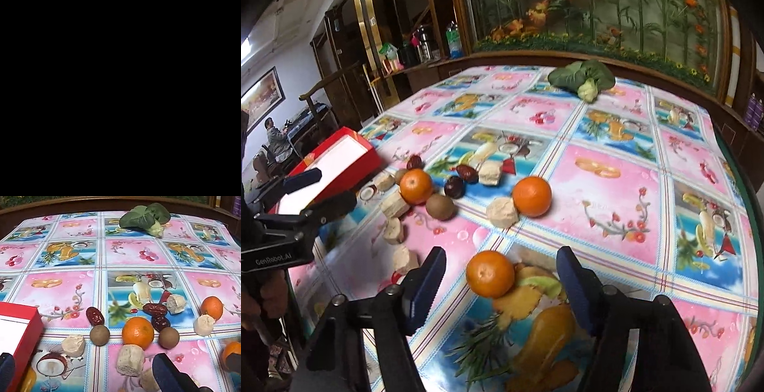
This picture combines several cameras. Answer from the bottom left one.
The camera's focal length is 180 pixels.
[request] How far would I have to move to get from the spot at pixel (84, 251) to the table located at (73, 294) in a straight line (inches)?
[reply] Estimated: 4.9 inches.
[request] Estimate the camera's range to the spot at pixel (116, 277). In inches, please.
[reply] Around 10.8 inches.
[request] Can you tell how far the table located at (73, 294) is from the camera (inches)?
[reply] The camera is 9.8 inches from the table located at (73, 294).
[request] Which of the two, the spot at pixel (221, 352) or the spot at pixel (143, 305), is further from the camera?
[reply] That's the spot at pixel (143, 305).
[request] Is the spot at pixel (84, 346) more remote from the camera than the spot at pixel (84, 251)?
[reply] no
